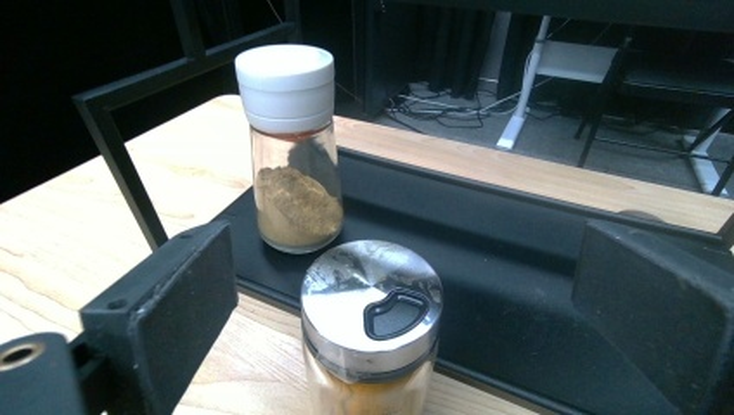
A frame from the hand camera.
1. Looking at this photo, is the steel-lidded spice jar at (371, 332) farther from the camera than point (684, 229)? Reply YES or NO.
NO.
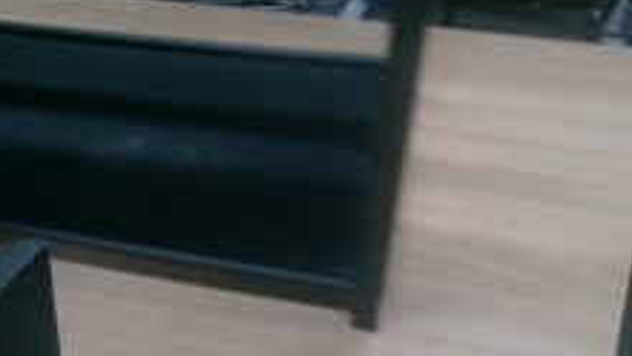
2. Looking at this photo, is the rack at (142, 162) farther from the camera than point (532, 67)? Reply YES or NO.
NO.
